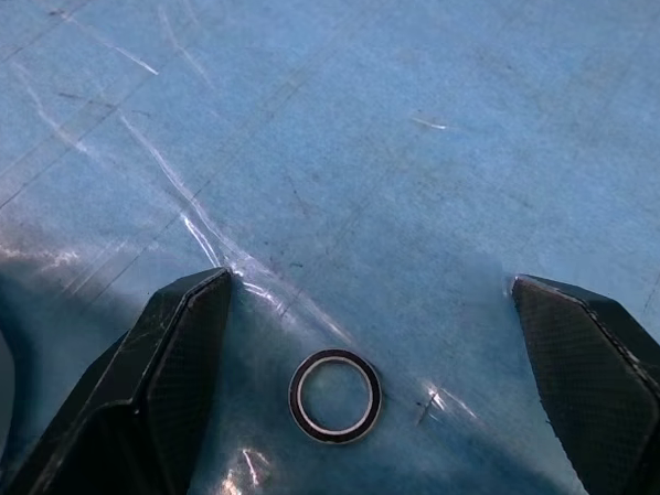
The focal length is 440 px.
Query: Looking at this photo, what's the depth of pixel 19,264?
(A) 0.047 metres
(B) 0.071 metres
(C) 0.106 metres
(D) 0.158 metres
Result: C
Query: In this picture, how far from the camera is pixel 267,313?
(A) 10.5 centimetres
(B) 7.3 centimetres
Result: A
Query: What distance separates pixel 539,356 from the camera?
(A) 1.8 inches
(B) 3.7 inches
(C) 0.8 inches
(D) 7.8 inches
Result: B
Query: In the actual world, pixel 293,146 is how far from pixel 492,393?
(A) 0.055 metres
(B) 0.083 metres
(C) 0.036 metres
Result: B
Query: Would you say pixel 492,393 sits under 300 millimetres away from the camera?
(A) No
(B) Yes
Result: B
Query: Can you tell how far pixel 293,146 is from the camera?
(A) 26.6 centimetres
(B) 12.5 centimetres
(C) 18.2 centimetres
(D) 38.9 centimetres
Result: B
